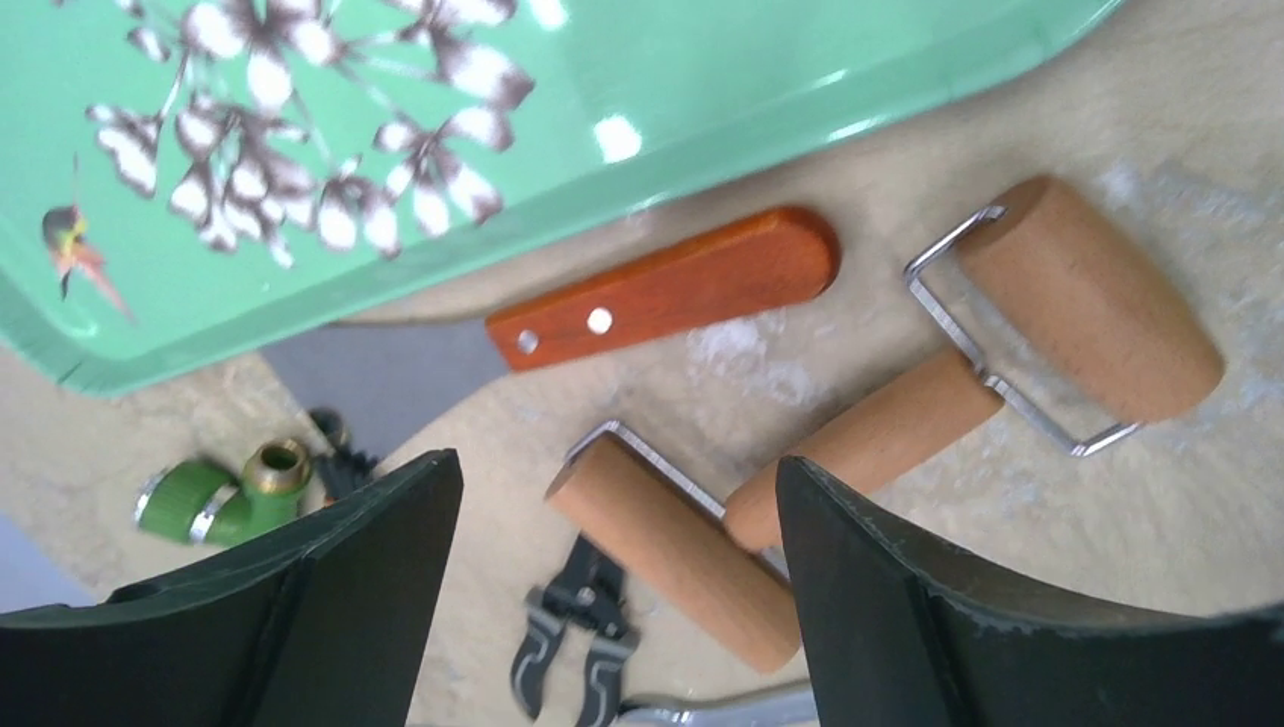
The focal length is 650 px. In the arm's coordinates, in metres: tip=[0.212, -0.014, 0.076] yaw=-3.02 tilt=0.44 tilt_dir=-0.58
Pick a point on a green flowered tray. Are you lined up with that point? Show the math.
Green flowered tray: at (282, 158)
Going straight down, the gripper lands at: (700, 332)
Offset right in the image ~ -0.144 m
Offset up in the image ~ 0.042 m
Image right, in the arm's axes = (cos(yaw), sin(yaw)) = (cos(-3.02), sin(-3.02)) = (-0.993, -0.121)
Image up, in the arm's axes = (-sin(yaw), cos(yaw)) = (0.121, -0.993)
Move = offset right * image right + offset up * image up = -0.144 * (-0.993, -0.121) + 0.042 * (0.121, -0.993) = (0.148, -0.024) m
New position = tip + move = (0.212, -0.014) + (0.148, -0.024) = (0.360, -0.038) m
Length of the move = sqrt(0.148**2 + (-0.024)**2) = 0.150 m
Lined up (within 0.02 m)? 0.150 >= 0.02, so no
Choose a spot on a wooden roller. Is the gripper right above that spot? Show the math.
Wooden roller: at (630, 511)
Going straight down, the gripper lands at: (700, 332)
Offset right in the image ~ -0.014 m
Offset up in the image ~ -0.059 m
Image right, in the arm's axes = (cos(yaw), sin(yaw)) = (cos(-3.02), sin(-3.02)) = (-0.993, -0.121)
Image up, in the arm's axes = (-sin(yaw), cos(yaw)) = (0.121, -0.993)
Move = offset right * image right + offset up * image up = -0.014 * (-0.993, -0.121) + (-0.059) * (0.121, -0.993) = (0.007, 0.060) m
New position = tip + move = (0.212, -0.014) + (0.007, 0.060) = (0.219, 0.046) m
Length of the move = sqrt(0.007**2 + 0.060**2) = 0.060 m
Lined up (within 0.02 m)? 0.060 >= 0.02, so no
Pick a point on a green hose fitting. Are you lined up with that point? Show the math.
Green hose fitting: at (194, 508)
Going straight down, the gripper lands at: (700, 332)
Offset right in the image ~ -0.235 m
Offset up in the image ~ -0.126 m
Image right, in the arm's axes = (cos(yaw), sin(yaw)) = (cos(-3.02), sin(-3.02)) = (-0.993, -0.121)
Image up, in the arm's axes = (-sin(yaw), cos(yaw)) = (0.121, -0.993)
Move = offset right * image right + offset up * image up = -0.235 * (-0.993, -0.121) + (-0.126) * (0.121, -0.993) = (0.218, 0.154) m
New position = tip + move = (0.212, -0.014) + (0.218, 0.154) = (0.430, 0.140) m
Length of the move = sqrt(0.218**2 + 0.154**2) = 0.267 m
Lined up (within 0.02 m)? 0.267 >= 0.02, so no
